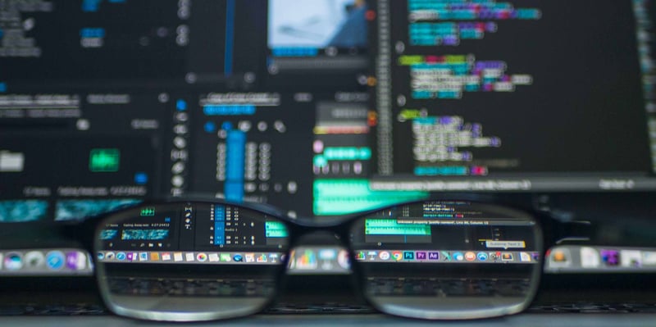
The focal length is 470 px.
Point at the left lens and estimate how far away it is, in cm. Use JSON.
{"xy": [448, 260], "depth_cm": 13.0}
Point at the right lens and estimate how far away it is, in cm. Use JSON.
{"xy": [189, 261], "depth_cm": 12.9}
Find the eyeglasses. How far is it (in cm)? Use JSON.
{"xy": [263, 242], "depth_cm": 13.1}
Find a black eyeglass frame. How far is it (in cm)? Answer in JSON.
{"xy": [339, 229], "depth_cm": 13.0}
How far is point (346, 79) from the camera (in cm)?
16.9
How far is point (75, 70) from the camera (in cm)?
17.1
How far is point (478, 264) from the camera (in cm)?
13.0
